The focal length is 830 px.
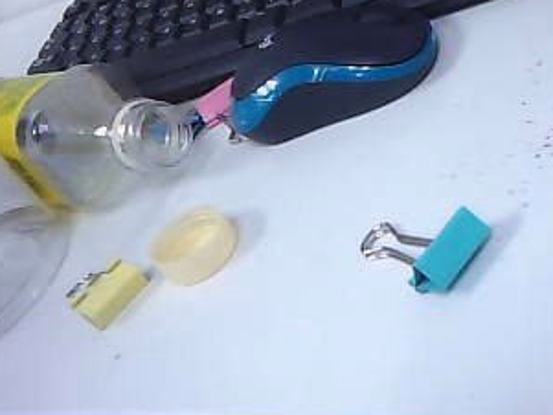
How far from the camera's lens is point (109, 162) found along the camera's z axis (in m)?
0.391

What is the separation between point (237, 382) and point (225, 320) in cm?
3.2

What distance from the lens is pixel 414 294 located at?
254mm

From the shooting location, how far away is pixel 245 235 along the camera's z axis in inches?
13.03

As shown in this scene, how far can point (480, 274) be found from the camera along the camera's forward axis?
0.802 feet

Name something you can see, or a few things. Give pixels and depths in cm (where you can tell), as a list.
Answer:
- teal clip (445, 250): 24.3 cm
- clear bottle (78, 134)
- blue mouse (335, 76): 34.0 cm
- pale yellow disc (197, 243): 32.7 cm

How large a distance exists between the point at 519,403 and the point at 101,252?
0.227m

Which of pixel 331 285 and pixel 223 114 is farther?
pixel 223 114

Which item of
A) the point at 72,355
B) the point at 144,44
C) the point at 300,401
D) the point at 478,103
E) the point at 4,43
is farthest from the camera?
the point at 4,43

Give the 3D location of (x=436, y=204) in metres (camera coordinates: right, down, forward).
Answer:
(0.054, -0.001, 0.280)

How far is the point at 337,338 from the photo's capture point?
0.259 metres

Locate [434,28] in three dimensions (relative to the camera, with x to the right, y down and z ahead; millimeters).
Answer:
(72, -82, 373)

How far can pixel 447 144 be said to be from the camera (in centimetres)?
30.3

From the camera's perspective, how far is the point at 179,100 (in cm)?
45.9

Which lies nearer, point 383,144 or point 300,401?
point 300,401

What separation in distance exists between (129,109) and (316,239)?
0.117m

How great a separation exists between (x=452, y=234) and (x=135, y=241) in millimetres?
172

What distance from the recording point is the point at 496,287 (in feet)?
0.777
